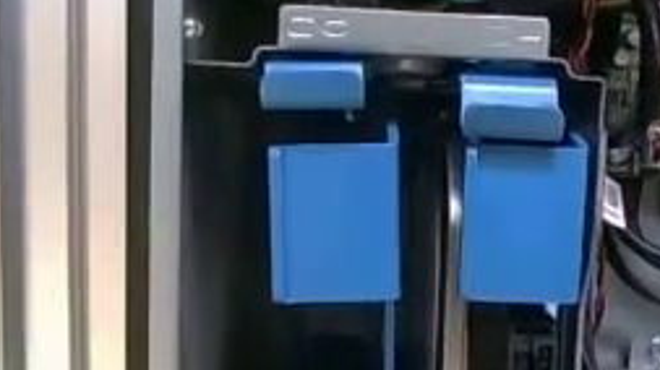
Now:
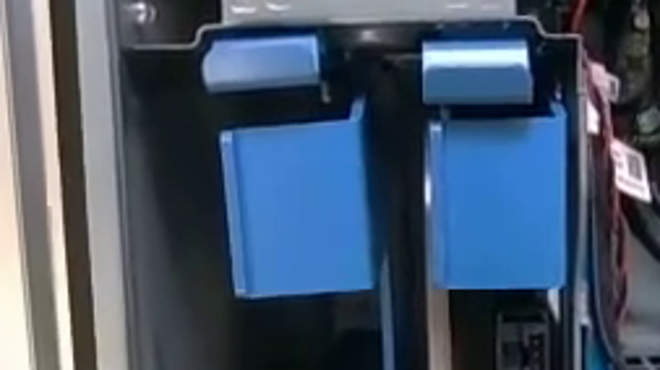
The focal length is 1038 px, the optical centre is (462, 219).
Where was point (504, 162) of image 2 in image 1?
[530, 188]
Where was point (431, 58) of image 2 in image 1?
[471, 91]
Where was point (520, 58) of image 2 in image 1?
[550, 96]
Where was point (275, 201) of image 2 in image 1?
[316, 214]
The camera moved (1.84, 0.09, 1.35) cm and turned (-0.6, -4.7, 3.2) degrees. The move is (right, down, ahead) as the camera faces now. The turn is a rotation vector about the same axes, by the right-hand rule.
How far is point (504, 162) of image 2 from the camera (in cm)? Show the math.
In image 1: (530, 188)
Lens distortion: small
With the camera's turn undone = (530, 188) rotated by (0.6, 4.7, -3.2) degrees = (614, 171)
Parallax in x = 614 − 504 = 110 px
Pixels from centre = 614 − 462 = 152 px
Depth = (focal length × move right − pixels from centre × move ahead) / parallax = (1038 × 1.84 − 152 × 1.35) / 110 = (1909.92 − 205.2) / 110 = 1704.72 / 110 = 15.5 cm
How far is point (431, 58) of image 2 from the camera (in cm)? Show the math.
In image 1: (471, 91)
Lens distortion: small
With the camera's turn undone = (471, 91) rotated by (0.6, 4.7, -3.2) degrees = (549, 77)
Parallax in x = 549 − 431 = 118 px
Pixels from centre = 549 − 462 = 87 px
Depth = (focal length × move right − pixels from centre × move ahead) / parallax = (1038 × 1.84 − 87 × 1.35) / 118 = (1909.92 − 117.45) / 118 = 1792.47 / 118 = 15.2 cm
